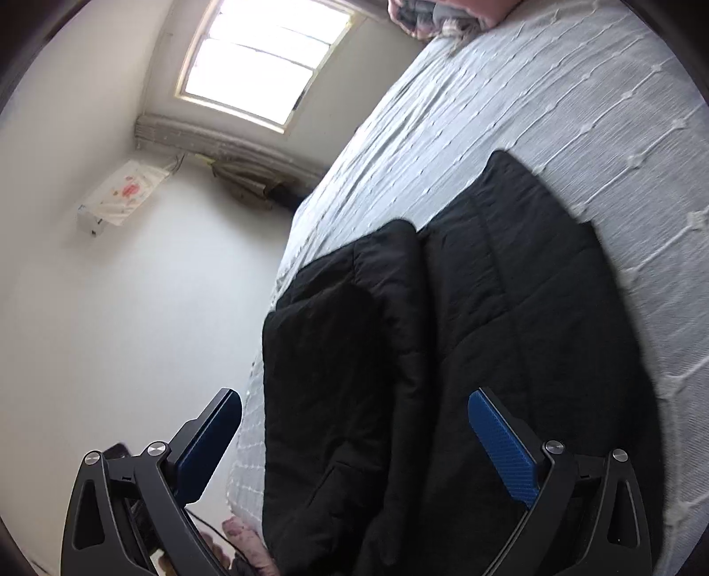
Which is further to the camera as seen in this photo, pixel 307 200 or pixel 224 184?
pixel 224 184

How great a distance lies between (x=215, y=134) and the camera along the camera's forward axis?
199.8 cm

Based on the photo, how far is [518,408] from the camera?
12.3cm

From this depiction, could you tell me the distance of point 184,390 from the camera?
4.786ft

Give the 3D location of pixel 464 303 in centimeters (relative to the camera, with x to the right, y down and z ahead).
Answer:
(8.3, -0.5, 19.3)

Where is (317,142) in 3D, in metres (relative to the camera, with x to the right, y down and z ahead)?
(-0.332, -1.568, 2.197)

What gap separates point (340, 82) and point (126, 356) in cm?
262.1

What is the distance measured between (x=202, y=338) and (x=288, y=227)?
4.565ft

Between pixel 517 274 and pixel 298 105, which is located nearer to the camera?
pixel 517 274

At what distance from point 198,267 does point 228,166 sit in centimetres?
103.8

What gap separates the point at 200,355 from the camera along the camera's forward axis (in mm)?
1623

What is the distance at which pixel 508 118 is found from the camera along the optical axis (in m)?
0.228

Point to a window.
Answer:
[266, 58]

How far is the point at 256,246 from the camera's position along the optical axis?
2.256 m

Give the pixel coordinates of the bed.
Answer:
[576,110]

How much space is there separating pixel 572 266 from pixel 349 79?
8.021 feet

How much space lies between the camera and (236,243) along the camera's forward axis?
216.5 centimetres

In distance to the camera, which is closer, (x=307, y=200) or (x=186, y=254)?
(x=307, y=200)

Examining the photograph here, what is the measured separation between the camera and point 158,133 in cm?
184.1
